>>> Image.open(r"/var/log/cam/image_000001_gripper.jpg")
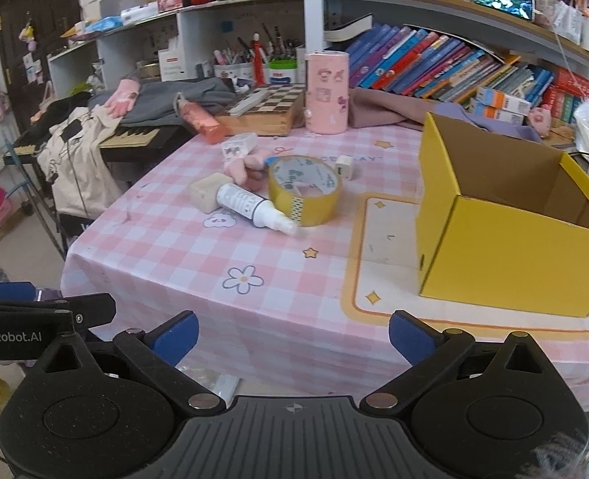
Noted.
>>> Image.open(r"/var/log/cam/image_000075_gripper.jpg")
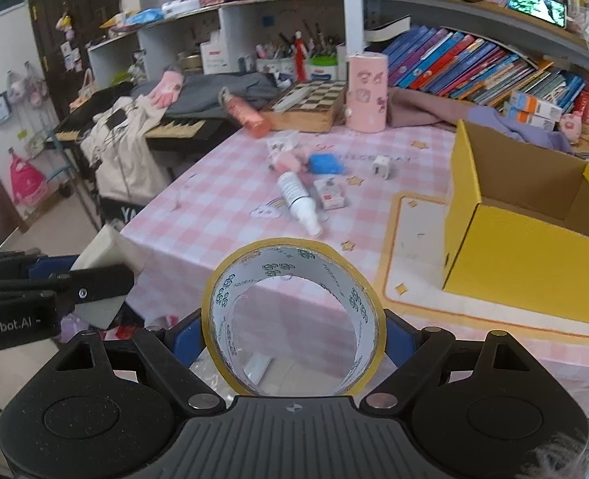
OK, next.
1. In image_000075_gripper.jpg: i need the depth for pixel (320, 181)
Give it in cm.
41.7 cm
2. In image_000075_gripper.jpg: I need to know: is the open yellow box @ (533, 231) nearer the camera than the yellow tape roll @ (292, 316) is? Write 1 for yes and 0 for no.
1
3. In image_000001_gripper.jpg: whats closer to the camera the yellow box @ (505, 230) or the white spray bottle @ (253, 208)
the yellow box
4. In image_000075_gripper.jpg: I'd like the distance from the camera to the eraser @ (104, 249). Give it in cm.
14.3 cm
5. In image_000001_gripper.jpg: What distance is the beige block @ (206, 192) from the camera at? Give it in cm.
35.5 cm
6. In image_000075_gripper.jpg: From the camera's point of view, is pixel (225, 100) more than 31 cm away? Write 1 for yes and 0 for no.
1
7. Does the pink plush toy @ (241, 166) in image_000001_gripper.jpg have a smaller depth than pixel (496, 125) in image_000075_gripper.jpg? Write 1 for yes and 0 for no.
1
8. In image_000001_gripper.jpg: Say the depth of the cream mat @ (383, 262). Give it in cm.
29.9 cm
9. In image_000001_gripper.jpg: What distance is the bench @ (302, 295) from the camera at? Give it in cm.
27.2 cm
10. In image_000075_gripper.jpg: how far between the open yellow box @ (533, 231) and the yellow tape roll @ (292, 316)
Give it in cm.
25.0 cm
